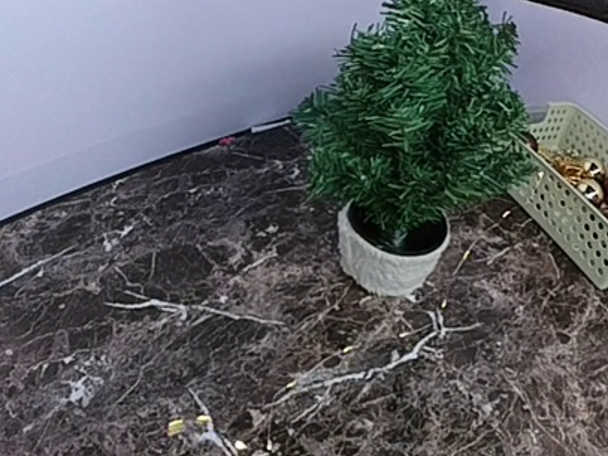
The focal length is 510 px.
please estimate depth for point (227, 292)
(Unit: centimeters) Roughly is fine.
Approx. 48 centimeters.

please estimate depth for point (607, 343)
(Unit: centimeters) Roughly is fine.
Approx. 47 centimeters.

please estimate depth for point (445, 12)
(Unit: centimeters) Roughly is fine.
Approx. 35 centimeters.

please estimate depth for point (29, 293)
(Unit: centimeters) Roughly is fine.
Approx. 46 centimeters.

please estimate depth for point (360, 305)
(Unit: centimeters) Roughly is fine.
Approx. 49 centimeters.

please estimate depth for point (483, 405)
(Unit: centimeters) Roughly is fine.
Approx. 41 centimeters.

